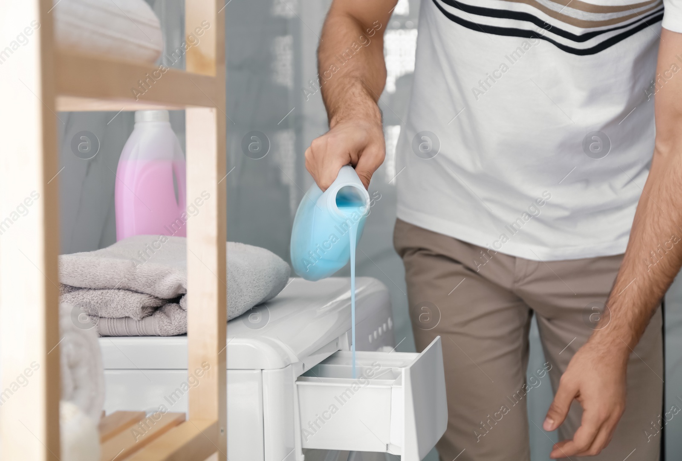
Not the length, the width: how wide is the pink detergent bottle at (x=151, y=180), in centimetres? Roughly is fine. About 11 centimetres across.
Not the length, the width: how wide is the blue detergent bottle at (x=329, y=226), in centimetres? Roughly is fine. About 10 centimetres across.
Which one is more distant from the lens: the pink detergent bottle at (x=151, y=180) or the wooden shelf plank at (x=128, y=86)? The pink detergent bottle is farther.
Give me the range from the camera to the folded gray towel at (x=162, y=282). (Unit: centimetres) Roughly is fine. Its depth is about 130 centimetres.
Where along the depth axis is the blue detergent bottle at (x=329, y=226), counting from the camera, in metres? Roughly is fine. Looks like 1.34 metres.
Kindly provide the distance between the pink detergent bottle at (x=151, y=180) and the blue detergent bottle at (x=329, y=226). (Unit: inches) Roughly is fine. I'd say 13 inches.
